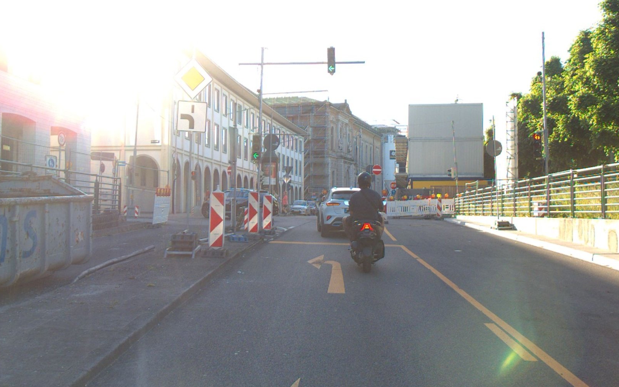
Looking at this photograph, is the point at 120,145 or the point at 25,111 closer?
the point at 25,111

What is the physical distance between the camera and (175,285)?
8.48 meters

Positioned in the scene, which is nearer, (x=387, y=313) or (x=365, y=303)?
(x=387, y=313)

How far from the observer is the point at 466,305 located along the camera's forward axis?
26.6 feet

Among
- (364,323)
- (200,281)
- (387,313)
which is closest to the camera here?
(364,323)

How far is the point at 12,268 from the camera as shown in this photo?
766cm

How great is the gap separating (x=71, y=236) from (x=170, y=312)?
296 cm

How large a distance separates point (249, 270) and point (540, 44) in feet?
46.2

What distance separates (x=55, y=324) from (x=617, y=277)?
362 inches

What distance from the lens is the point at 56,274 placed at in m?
10.2

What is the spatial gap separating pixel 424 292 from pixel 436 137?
43.6 metres

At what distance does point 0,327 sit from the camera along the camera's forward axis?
5.95 meters

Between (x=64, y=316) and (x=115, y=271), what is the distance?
3209mm

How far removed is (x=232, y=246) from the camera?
13.9 metres

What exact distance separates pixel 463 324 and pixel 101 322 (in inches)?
156

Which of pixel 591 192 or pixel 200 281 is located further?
pixel 591 192

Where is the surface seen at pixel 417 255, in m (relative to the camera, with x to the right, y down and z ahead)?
(2.40, 1.32, 13.93)

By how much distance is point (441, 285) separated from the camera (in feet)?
31.8

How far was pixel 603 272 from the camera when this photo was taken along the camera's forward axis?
11.5 metres

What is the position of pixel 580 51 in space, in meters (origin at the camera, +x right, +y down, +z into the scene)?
(15.63, -7.81, 35.85)

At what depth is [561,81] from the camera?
36775 mm

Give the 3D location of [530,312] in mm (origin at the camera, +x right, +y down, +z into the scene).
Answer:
(2744, 1400, 7774)

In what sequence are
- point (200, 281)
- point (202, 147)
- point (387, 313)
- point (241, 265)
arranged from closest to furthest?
point (387, 313), point (200, 281), point (241, 265), point (202, 147)
